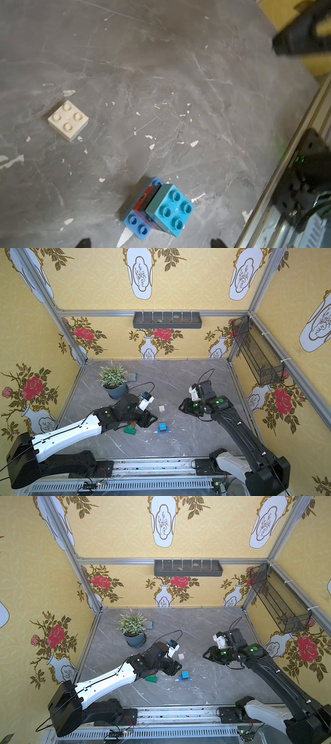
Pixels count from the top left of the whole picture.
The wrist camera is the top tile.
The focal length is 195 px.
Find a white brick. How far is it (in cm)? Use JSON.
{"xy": [67, 120], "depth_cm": 22.1}
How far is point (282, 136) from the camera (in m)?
0.378
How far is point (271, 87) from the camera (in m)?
0.407
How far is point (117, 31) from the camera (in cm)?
30.2
